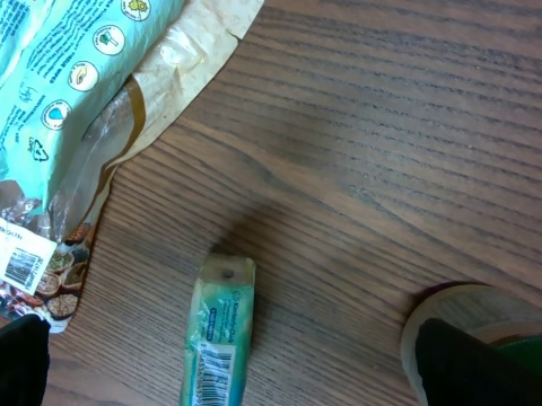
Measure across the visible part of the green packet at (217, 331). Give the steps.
Physical size ≈ 2.7 cm
Edge pixels: (187, 329), (250, 335)
Apparent size = √((250 - 187)² + (335 - 329)²) = 63 px
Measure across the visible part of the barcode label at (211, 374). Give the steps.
Physical size ≈ 1.4 cm
Edge pixels: (197, 373), (231, 377)
Apparent size = √((231 - 197)² + (377 - 373)²) = 34 px
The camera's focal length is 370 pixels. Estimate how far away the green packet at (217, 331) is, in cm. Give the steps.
Depth = focal length × physical size / apparent size = 370 × 2.7 / 63 = 15.9 cm
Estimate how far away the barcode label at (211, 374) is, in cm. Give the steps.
Depth = focal length × physical size / apparent size = 370 × 1.4 / 34 = 15.2 cm
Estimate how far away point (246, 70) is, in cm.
19.3
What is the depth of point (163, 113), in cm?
19.0
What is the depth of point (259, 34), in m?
0.19
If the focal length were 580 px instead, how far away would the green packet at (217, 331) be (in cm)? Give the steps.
Depth = focal length × physical size / apparent size = 580 × 2.7 / 63 = 24.9 cm
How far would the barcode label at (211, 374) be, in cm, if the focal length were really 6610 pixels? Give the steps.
Depth = focal length × physical size / apparent size = 6610 × 1.4 / 34 = 272.2 cm
